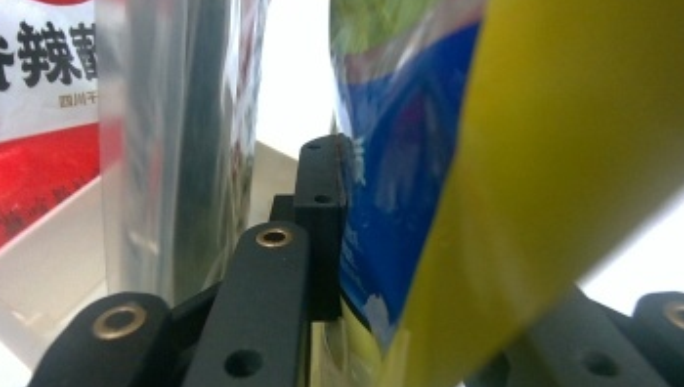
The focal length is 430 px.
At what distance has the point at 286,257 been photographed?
73mm

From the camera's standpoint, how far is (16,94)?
15.5 cm

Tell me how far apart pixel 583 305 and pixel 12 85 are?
0.624 feet

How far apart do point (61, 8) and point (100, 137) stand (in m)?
0.05

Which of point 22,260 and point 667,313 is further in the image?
point 22,260

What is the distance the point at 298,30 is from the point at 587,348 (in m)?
0.39

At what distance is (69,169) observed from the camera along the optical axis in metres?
0.18

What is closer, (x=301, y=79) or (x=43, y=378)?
(x=43, y=378)

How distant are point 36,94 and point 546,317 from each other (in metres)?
0.19

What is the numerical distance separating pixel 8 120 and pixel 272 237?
0.448 feet

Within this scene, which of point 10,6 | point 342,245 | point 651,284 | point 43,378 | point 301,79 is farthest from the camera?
point 301,79

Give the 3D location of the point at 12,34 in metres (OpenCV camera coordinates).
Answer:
(-0.119, -0.058, 0.151)

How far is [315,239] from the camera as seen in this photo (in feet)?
0.28

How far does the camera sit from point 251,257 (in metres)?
0.07

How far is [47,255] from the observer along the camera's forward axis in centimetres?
17.4

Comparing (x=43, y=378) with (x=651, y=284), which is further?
(x=651, y=284)

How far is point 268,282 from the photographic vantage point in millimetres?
67

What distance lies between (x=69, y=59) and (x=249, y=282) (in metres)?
0.16

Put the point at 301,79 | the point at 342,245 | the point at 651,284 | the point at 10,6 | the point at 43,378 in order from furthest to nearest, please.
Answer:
1. the point at 301,79
2. the point at 651,284
3. the point at 10,6
4. the point at 342,245
5. the point at 43,378

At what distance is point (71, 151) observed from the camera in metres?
0.18

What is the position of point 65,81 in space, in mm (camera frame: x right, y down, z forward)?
(-114, -46, 173)

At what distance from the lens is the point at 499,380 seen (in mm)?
67

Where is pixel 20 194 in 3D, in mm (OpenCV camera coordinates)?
(-122, 0, 159)
